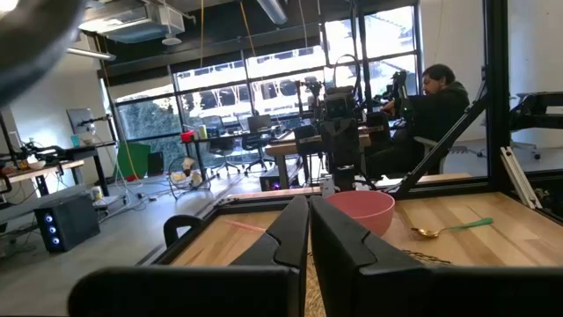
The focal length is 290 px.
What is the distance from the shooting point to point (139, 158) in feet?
16.939

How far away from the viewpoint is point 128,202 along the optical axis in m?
4.291

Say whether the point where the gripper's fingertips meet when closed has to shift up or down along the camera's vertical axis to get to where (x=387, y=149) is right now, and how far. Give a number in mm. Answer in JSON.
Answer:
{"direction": "up", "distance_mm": 100}

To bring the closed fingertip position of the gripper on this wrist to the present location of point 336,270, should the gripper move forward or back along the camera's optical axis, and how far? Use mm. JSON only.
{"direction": "back", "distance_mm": 38}

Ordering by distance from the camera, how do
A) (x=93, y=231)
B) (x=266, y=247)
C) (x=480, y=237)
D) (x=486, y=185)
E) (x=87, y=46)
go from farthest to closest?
(x=87, y=46) → (x=93, y=231) → (x=486, y=185) → (x=480, y=237) → (x=266, y=247)

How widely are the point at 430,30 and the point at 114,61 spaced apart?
5.200 meters

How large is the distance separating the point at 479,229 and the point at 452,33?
443.6 cm

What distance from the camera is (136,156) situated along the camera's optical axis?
16.947ft

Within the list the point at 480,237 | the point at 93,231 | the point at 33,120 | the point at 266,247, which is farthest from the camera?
the point at 33,120

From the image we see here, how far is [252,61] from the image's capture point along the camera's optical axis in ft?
15.259

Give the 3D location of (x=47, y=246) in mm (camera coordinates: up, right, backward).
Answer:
(-919, -2533, -3015)

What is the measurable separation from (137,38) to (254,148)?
2.616m

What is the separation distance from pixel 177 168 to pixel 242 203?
4590 millimetres

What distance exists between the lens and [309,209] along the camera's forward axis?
95 millimetres

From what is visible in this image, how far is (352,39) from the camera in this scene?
419.0cm

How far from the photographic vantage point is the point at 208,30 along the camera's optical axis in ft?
15.448

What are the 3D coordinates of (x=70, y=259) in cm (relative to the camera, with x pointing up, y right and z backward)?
(-96.5, -209.2, -276.9)

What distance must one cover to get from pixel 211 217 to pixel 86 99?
520.8 cm

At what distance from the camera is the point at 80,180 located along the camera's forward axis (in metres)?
3.688

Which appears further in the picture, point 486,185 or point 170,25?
point 170,25

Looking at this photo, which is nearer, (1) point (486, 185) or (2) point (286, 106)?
(1) point (486, 185)

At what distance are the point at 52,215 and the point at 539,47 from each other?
5702mm

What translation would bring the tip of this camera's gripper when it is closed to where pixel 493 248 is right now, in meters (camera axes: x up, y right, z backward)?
(-0.127, 0.340, -0.359)

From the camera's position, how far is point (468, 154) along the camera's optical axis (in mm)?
3664

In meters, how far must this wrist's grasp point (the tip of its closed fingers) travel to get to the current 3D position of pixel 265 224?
0.626

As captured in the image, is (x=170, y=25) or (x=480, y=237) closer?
(x=480, y=237)

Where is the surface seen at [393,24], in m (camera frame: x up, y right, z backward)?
(2.021, 1.626, -4.180)
